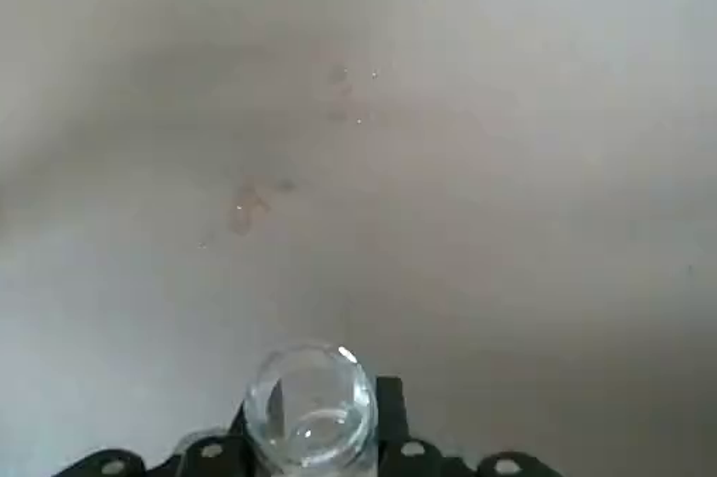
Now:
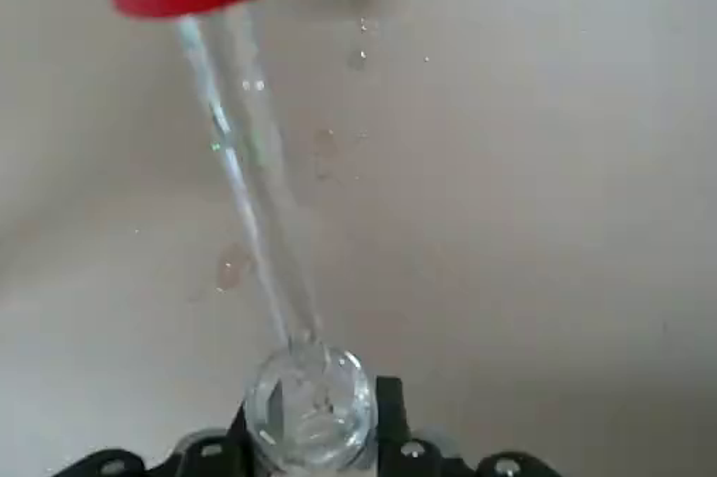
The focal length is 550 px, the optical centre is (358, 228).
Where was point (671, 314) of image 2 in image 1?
[703, 257]
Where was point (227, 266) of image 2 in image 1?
[239, 209]
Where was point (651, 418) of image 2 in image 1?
[680, 364]
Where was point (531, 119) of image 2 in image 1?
[558, 54]
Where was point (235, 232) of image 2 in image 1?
[246, 175]
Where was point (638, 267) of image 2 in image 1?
[670, 209]
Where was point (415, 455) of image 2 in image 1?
on the gripper
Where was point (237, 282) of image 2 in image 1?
[249, 228]
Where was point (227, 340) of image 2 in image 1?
[240, 287]
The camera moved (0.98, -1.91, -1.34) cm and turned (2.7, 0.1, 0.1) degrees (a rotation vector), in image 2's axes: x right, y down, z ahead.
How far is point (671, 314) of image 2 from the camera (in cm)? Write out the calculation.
In image 1: (703, 257)
Lens distortion: small
With the camera's turn undone = (703, 257) rotated by (-2.7, -0.1, -0.1) degrees = (703, 282)
Disparity in x = 703 - 671 = 32 px
Pixels from centre = 703 - 358 = 345 px
Depth = (focal length · move right - pixels from centre · move ahead) / disparity = (550 · 0.98 - 345 · (-1.34)) / 32 = (539 - (-462.3)) / 32 = 1001.3 / 32 = 31.3 cm
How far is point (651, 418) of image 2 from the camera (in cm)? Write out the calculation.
In image 1: (680, 364)
Lens distortion: small
With the camera's turn undone = (680, 364) rotated by (-2.7, -0.1, -0.1) degrees = (683, 391)
Disparity in x = 683 - 651 = 32 px
Pixels from centre = 683 - 358 = 325 px
Depth = (focal length · move right - pixels from centre · move ahead) / disparity = (550 · 0.98 - 325 · (-1.34)) / 32 = (539 - (-435.5)) / 32 = 974.5 / 32 = 30.5 cm
